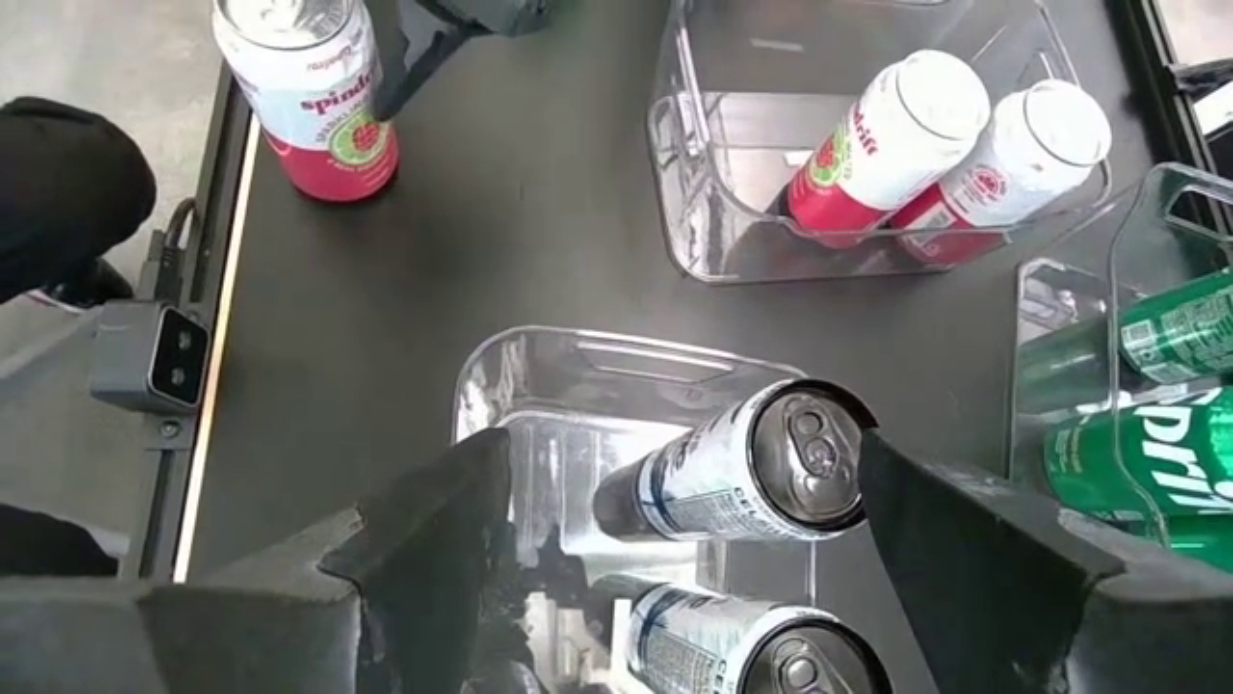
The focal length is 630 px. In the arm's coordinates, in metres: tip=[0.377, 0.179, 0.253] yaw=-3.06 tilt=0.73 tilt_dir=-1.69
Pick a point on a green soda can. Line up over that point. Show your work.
Green soda can: at (1176, 432)
Spot straight below the gripper: (565, 540)
Gap right in the image ≈ 0.319 m
Gap up in the image ≈ 0.052 m
Image right, in the arm's axes = (cos(yaw), sin(yaw)) = (cos(-3.06), sin(-3.06)) = (-0.997, -0.082)
Image up, in the arm's axes = (-sin(yaw), cos(yaw)) = (0.082, -0.997)
Move = gap right × image right + gap up × image up = 0.319 × (-0.997, -0.082) + 0.052 × (0.082, -0.997) = (-0.314, -0.078) m
Goal = tip + move = (0.377, 0.179) + (-0.314, -0.078) = (0.063, 0.101) m
Distance to move = √((-0.314)² + (-0.078)²) = 0.324 m
Lined up before moving (within 0.02 m)? 0.324 ≥ 0.02, so no
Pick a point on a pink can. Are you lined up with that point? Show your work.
Pink can: at (906, 133)
Spot straight below the gripper: (565, 540)
Gap right in the image ≈ 0.160 m
Gap up in the image ≈ 0.197 m
Image right, in the arm's axes = (cos(yaw), sin(yaw)) = (cos(-3.06), sin(-3.06)) = (-0.997, -0.082)
Image up, in the arm's axes = (-sin(yaw), cos(yaw)) = (0.082, -0.997)
Move = gap right × image right + gap up × image up = 0.160 × (-0.997, -0.082) + 0.197 × (0.082, -0.997) = (-0.143, -0.210) m
Goal = tip + move = (0.377, 0.179) + (-0.143, -0.210) = (0.234, -0.031) m
Distance to move = √((-0.143)² + (-0.210)²) = 0.254 m
Lined up (within 0.02 m)? 0.254 ≥ 0.02, so no
